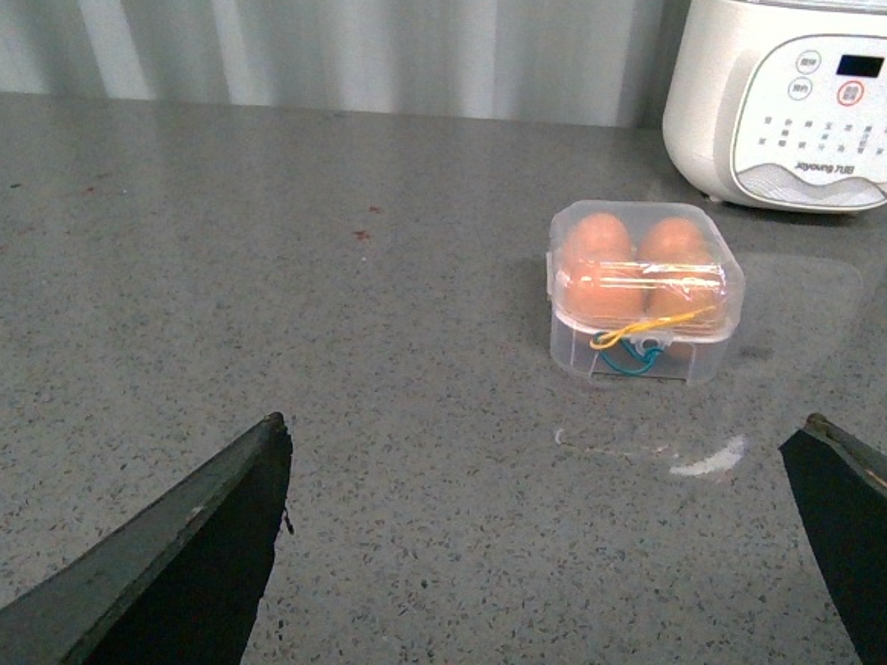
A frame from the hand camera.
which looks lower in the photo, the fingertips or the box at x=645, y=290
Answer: the fingertips
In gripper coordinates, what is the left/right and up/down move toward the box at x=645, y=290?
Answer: right by 0.074 m, down by 0.078 m
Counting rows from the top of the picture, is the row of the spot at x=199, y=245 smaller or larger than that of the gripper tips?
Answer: smaller
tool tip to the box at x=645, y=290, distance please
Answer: 0.223 m
